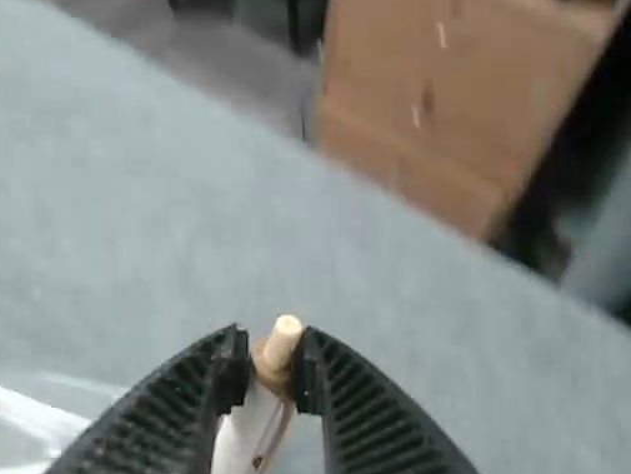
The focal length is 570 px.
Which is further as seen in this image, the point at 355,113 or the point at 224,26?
the point at 224,26

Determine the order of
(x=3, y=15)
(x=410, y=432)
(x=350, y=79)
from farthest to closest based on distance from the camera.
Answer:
(x=350, y=79), (x=3, y=15), (x=410, y=432)

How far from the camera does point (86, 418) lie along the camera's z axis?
37.7cm

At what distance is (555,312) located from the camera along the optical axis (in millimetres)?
467

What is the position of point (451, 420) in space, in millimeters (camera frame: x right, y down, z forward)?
(96, 130, 402)

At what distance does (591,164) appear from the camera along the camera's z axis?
4.606ft

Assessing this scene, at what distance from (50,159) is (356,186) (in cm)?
27.9

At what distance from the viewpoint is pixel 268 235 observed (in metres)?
0.486

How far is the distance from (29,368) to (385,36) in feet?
2.948

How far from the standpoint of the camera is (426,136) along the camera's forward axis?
3.867 feet

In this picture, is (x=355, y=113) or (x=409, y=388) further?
(x=355, y=113)

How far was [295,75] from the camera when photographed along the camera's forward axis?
66.22 inches

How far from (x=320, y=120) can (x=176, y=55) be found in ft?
2.033

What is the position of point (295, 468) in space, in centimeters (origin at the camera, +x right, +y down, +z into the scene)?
(-1.3, 15.2, 37.0)

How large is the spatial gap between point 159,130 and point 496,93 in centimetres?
69.7

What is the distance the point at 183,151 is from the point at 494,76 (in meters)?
0.682

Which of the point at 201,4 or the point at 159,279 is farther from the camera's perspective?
the point at 201,4

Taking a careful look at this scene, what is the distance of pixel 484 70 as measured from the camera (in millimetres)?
1017

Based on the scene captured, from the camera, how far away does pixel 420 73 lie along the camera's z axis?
3.587ft

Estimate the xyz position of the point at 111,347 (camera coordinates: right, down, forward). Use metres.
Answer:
(-0.149, 0.080, 0.411)

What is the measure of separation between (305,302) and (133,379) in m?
0.141

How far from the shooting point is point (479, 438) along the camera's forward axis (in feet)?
1.299

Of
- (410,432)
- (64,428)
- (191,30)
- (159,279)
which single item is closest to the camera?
(410,432)
